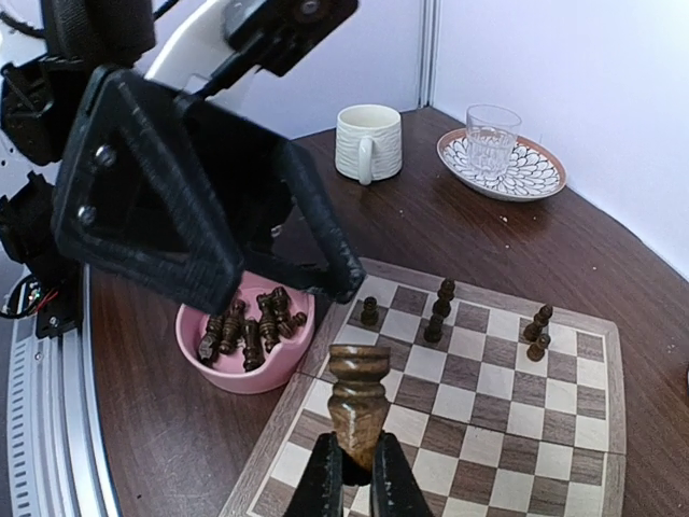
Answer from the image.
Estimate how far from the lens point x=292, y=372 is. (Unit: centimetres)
Approximately 29.7 centimetres.

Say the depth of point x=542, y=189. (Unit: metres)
0.491 metres, roughly.

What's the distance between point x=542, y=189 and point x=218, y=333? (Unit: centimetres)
Roughly 47.7 centimetres.

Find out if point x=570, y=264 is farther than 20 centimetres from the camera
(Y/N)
Y

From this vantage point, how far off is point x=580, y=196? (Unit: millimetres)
Its depth is about 507 millimetres.

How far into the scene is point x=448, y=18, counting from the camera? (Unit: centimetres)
62.6 centimetres or so.

